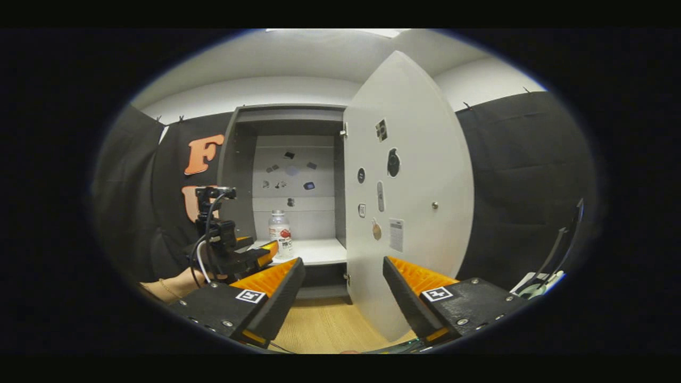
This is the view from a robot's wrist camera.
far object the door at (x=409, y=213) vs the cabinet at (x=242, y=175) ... The cabinet
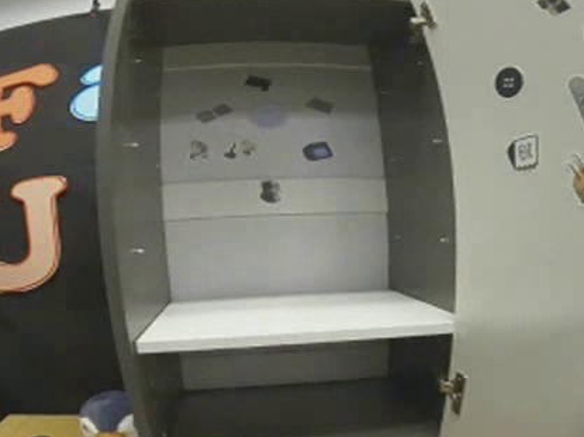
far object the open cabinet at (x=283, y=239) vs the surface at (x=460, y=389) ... The open cabinet at (x=283, y=239)
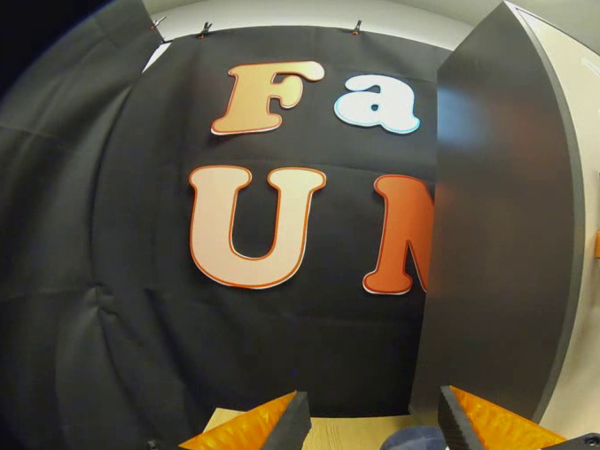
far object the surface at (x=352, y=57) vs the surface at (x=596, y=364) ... The surface at (x=352, y=57)
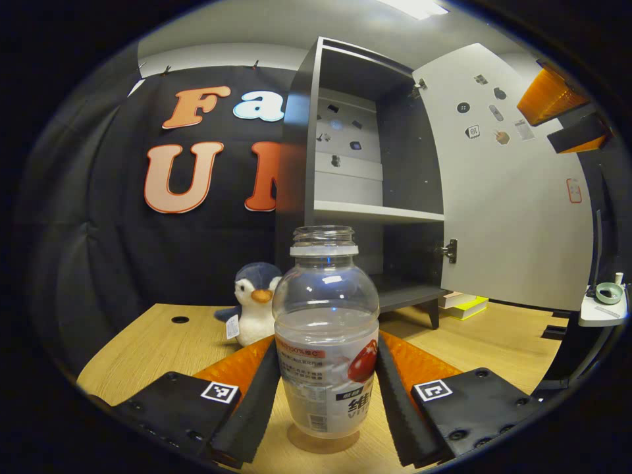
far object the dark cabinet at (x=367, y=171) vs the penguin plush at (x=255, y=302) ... The dark cabinet
